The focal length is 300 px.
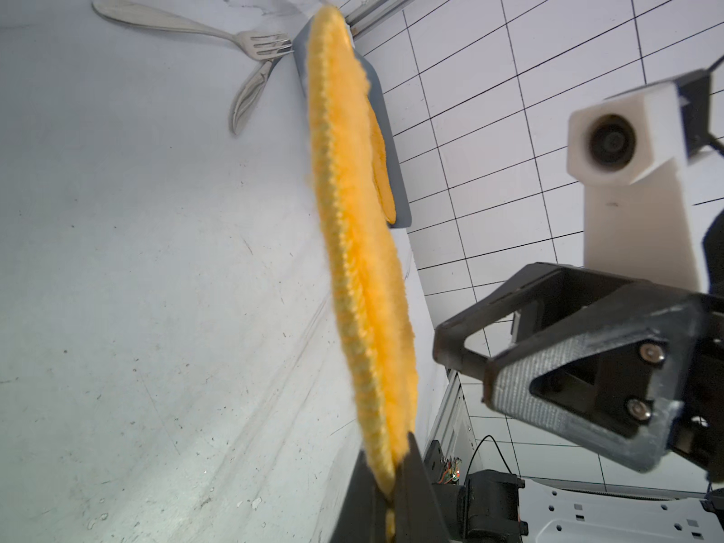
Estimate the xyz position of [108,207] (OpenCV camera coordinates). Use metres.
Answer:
(-0.161, -0.038, 0.207)

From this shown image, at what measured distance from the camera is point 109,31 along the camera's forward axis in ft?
0.746

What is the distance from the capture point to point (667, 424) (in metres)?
0.103

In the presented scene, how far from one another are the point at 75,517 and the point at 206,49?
33.7cm

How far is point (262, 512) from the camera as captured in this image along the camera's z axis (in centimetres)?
25.5

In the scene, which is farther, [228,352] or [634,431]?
[228,352]

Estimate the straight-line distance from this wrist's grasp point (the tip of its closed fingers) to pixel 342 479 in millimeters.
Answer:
298

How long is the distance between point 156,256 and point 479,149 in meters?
0.546

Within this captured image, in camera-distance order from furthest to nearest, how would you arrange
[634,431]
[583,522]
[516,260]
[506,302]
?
[516,260], [583,522], [506,302], [634,431]

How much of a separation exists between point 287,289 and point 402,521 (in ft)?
0.905

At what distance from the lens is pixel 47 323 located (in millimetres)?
175

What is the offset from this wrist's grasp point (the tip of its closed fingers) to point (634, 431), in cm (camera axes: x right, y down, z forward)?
(9.4, 0.4, 1.0)

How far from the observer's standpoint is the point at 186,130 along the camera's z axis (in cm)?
26.2

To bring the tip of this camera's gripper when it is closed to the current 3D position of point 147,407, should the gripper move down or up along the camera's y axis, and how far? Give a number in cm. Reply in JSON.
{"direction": "down", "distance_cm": 3.0}

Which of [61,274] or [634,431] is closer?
[634,431]

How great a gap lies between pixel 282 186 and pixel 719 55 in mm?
629

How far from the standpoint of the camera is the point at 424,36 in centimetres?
56.7

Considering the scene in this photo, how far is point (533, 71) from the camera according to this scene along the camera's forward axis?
0.503 m

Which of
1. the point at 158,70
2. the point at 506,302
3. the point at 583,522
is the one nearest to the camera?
the point at 506,302

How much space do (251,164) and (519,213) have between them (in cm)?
47.9

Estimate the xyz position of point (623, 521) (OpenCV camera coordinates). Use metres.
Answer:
(0.291, 0.261, 0.317)

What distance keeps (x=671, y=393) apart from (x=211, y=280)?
28.1 cm

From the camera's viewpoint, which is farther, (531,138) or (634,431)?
(531,138)

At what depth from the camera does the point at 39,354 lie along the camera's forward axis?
0.557 feet

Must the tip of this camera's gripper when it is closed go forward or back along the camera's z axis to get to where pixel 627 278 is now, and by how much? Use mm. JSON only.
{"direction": "forward", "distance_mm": 26}

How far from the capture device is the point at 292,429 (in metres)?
0.297

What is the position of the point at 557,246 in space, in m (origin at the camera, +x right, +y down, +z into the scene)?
(0.366, -0.044, 0.544)
